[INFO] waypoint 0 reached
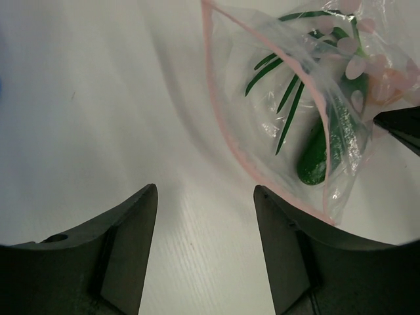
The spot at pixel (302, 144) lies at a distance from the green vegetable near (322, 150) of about 2.6 centimetres.
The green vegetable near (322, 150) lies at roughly 29.8 centimetres from the camera.
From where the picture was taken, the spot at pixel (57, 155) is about 23.4 centimetres away.
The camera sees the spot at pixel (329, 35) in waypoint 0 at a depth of 34.5 centimetres.
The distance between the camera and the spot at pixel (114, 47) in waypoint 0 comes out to 26.0 centimetres.
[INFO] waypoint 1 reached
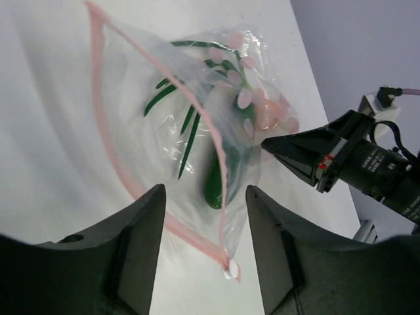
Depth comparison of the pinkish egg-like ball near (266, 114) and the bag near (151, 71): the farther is the pinkish egg-like ball.
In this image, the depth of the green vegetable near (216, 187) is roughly 30.4 centimetres.
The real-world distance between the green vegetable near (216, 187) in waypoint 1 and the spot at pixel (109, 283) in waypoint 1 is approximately 23.9 centimetres.
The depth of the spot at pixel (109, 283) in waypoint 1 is 6.7 centimetres.
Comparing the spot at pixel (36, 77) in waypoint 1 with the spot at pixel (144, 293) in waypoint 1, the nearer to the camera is the spot at pixel (144, 293) in waypoint 1.
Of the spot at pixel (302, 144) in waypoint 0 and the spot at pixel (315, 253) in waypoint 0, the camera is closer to the spot at pixel (315, 253) in waypoint 0.
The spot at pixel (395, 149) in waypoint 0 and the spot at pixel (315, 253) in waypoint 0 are 38.4 centimetres apart.
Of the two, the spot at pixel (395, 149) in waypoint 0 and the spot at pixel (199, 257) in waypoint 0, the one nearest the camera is the spot at pixel (199, 257) in waypoint 0.
